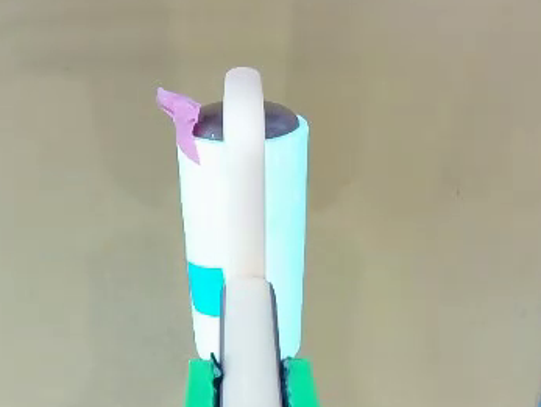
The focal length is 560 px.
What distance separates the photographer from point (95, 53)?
0.339m

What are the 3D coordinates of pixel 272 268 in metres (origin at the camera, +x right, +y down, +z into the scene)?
(0.001, 0.022, 0.189)

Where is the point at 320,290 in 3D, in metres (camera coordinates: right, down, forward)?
(0.033, 0.057, 0.365)

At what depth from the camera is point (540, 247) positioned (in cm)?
35.6

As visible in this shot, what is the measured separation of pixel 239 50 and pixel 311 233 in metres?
0.122

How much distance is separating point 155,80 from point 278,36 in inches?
3.15

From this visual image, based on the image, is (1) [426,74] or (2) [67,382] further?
(2) [67,382]

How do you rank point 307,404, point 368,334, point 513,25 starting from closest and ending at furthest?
point 307,404, point 513,25, point 368,334

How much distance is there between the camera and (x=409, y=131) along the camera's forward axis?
344 mm

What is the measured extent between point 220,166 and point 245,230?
22 millimetres

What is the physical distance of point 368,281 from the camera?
0.363 m

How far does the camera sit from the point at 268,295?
6.47 inches

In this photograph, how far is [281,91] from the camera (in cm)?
34.1

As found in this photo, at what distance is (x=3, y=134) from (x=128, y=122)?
0.089 meters

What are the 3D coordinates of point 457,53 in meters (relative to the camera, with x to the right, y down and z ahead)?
(0.116, -0.095, 0.334)

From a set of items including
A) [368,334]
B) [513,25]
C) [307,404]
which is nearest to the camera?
[307,404]

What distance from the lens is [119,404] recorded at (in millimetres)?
385

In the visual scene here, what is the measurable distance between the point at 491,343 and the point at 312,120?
199mm

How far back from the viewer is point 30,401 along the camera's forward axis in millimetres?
388

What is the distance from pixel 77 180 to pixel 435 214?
0.233m

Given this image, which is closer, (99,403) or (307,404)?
(307,404)

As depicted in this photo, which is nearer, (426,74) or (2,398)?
(426,74)

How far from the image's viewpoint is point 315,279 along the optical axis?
14.31 inches
